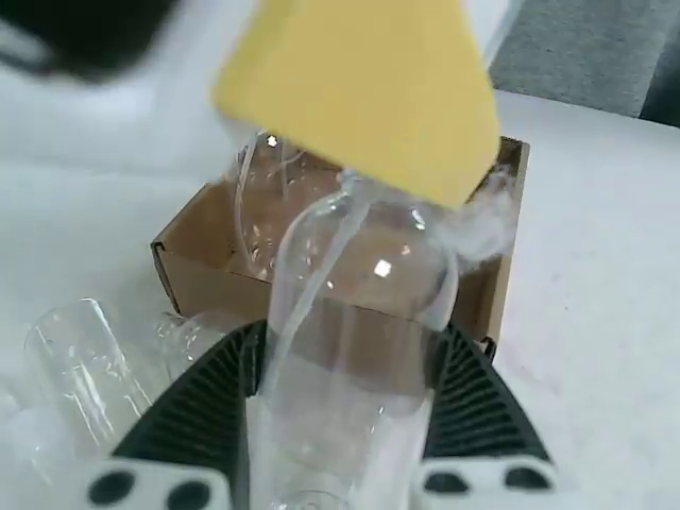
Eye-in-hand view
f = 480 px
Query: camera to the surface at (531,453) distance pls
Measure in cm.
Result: Approximately 8.1 cm.
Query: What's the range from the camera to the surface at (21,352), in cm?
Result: Approximately 25.1 cm.
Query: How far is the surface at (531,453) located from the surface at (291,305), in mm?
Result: Approximately 72 mm.
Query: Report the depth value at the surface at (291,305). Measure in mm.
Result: Approximately 132 mm.
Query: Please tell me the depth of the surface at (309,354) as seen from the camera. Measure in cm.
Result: Approximately 13.7 cm.
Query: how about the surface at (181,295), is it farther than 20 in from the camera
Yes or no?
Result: No.
